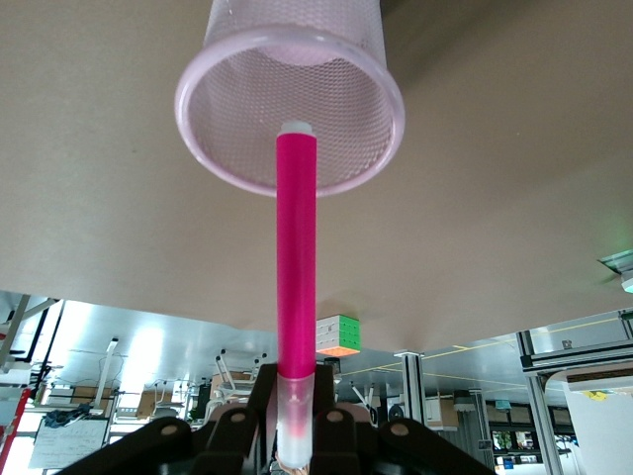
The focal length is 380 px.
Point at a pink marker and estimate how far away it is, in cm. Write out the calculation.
Location: (296, 257)
Edge pixels: (277, 297), (315, 297)
Size in pixels = 315 - 277 = 38 px
True size: about 1.4 cm
Distance = focal length * true size / size in pixels = 380 * 1.4 / 38 = 14.0 cm
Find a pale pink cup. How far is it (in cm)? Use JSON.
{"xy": [296, 25], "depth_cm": 12.0}
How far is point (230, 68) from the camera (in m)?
0.18
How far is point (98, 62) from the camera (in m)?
0.23
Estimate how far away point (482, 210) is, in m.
0.38
